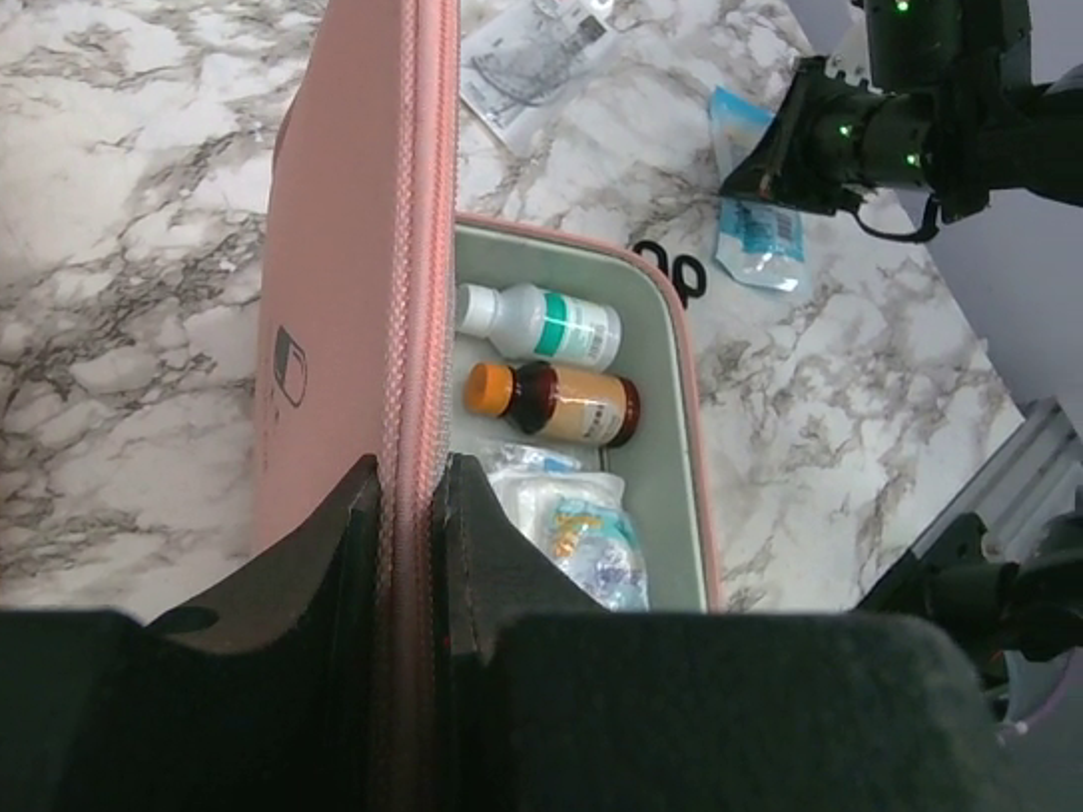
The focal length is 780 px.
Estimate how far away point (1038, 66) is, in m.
0.663
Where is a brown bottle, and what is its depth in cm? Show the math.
Pixel: (569, 402)
Opposite edges: (465, 384), (639, 419)
Apparent span = sqrt((639 - 465)^2 + (419 - 384)^2) = 177 px
True span ≈ 10.6 cm
Depth = focal length * true span / apparent span = 780 * 10.6 / 177 = 46.7 cm
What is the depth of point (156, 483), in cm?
38.3
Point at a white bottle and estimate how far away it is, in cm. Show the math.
Pixel: (543, 318)
Opposite edges: (533, 357), (543, 288)
Apparent span = sqrt((543 - 533)^2 + (357 - 288)^2) = 70 px
True span ≈ 4.1 cm
Depth = focal length * true span / apparent span = 780 * 4.1 / 70 = 45.7 cm
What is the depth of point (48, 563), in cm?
35.2
